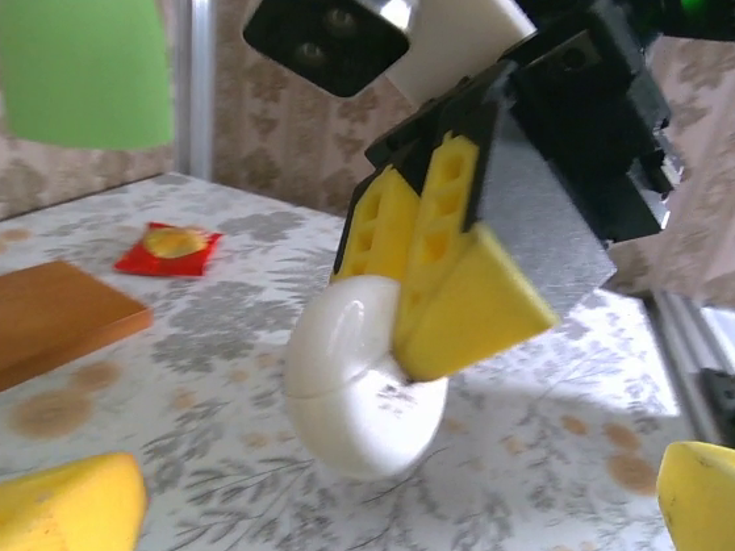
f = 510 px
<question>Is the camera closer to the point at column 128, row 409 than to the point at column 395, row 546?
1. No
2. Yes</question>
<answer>1</answer>
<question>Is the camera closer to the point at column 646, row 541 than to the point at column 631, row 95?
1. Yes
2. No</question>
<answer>2</answer>
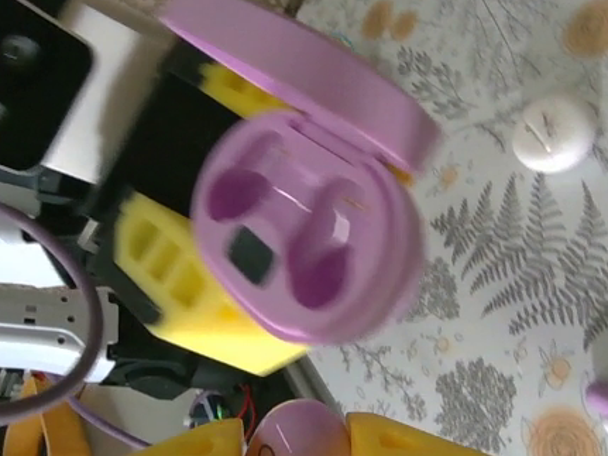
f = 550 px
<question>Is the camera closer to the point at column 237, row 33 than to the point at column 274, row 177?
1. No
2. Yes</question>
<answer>2</answer>
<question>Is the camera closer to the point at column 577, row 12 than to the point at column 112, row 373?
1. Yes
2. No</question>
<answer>1</answer>
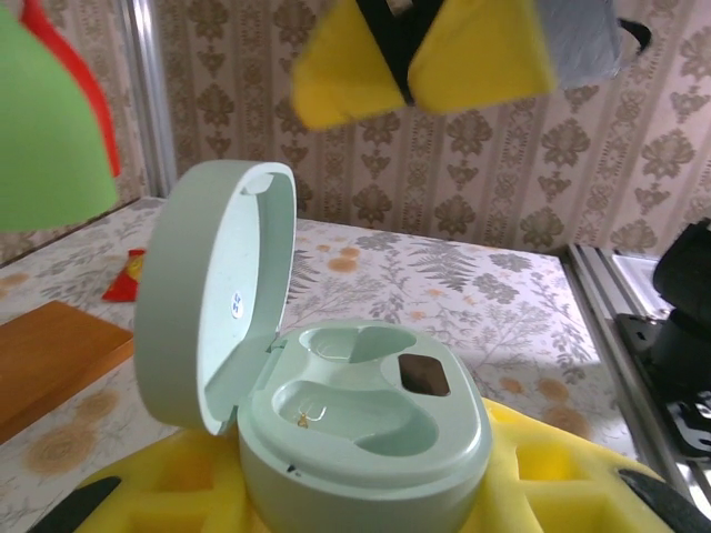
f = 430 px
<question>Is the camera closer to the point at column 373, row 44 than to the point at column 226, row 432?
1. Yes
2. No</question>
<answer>2</answer>
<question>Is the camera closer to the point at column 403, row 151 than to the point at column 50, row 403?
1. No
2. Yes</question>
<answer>1</answer>
